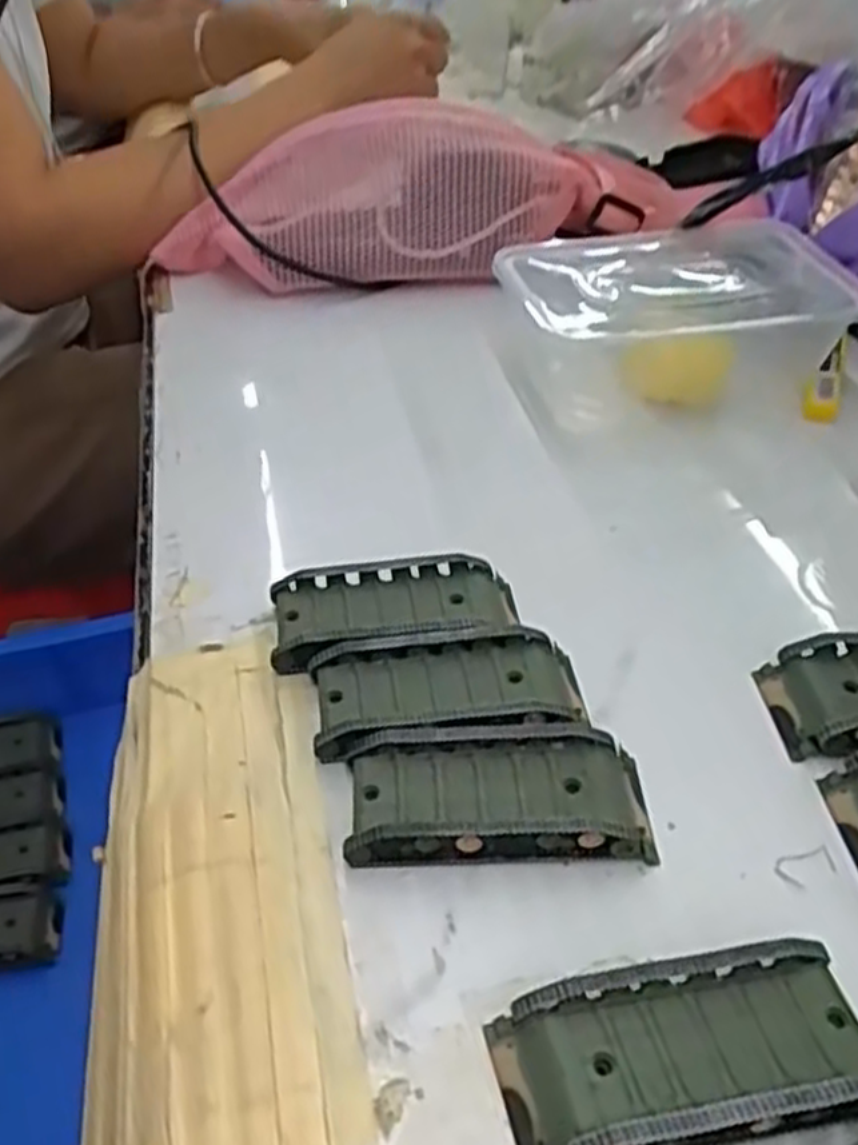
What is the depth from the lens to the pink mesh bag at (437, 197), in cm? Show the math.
Edges: (152, 251), (652, 217)
Physical size across the view: about 31.7 cm
Apparent size = sqrt((652 - 152)^2 + (251 - 217)^2) = 501 px
Focal length: about 1000 px
Depth = focal length * physical size / apparent size = 1000 * 31.7 / 501 = 63.3 cm
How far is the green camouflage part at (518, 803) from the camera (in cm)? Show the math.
Edges: (353, 797), (643, 795)
Physical size across the view: about 9.5 cm
Apparent size = sqrt((643 - 353)^2 + (797 - 795)^2) = 290 px
Depth = focal length * physical size / apparent size = 1000 * 9.5 / 290 = 32.8 cm
